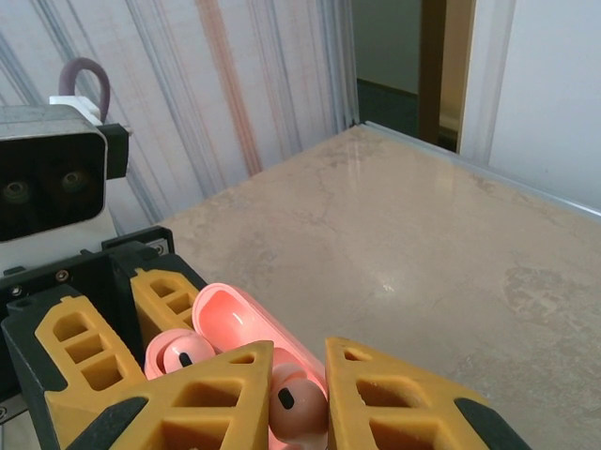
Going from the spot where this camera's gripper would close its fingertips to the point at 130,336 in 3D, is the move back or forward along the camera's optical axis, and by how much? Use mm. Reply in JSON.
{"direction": "forward", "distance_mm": 67}

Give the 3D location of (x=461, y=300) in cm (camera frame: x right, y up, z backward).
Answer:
(18.2, -8.7, -41.8)

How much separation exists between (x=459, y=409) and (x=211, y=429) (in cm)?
4.1

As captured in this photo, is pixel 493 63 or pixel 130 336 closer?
pixel 130 336

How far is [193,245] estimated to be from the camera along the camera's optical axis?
0.581 metres

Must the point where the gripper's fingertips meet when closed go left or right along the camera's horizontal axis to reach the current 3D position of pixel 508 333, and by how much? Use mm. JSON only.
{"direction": "right", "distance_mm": 213}

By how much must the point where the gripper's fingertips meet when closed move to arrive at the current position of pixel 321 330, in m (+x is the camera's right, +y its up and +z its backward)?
(0.022, -0.086, -0.327)

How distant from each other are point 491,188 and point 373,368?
56.5 cm

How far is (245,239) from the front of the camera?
569 millimetres

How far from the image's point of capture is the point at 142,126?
625 mm

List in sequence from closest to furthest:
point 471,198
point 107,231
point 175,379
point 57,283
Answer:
point 175,379 < point 57,283 < point 107,231 < point 471,198

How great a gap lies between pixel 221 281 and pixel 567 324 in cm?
40.9

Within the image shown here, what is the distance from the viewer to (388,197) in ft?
1.929

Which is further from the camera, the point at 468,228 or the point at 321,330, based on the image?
the point at 468,228

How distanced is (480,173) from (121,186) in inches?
24.17

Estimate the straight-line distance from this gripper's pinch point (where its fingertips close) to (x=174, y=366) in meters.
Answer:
0.044

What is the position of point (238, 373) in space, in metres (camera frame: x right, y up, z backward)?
(-0.013, -0.030, -0.073)

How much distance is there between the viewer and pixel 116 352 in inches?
4.86

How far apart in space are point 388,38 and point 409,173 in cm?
240.9

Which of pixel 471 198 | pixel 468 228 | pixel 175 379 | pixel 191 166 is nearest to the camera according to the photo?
pixel 175 379

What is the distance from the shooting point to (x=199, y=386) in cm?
7.2

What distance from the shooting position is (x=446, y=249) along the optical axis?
48.1 centimetres

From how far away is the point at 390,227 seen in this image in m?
0.534

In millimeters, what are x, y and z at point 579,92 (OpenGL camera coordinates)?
(390, 185, -510)

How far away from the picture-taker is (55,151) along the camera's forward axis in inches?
5.02

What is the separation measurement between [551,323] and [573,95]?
346 mm

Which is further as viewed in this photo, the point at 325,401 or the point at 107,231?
the point at 107,231
